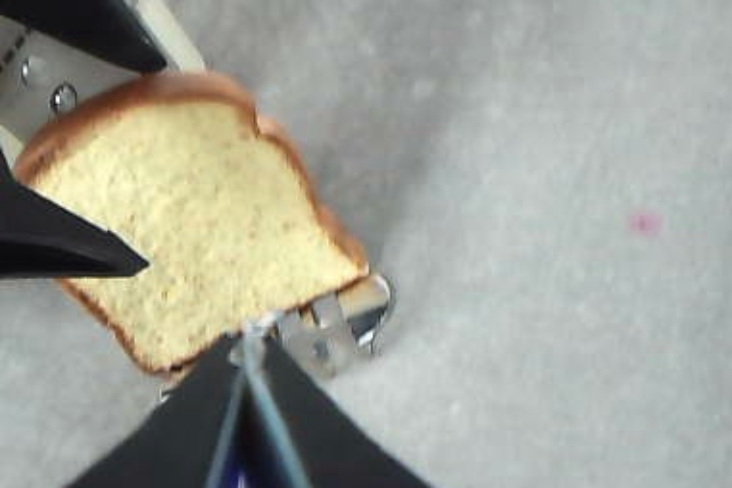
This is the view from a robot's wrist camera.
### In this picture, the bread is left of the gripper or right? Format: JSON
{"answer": "left"}

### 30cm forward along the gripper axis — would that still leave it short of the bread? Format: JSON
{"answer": false}

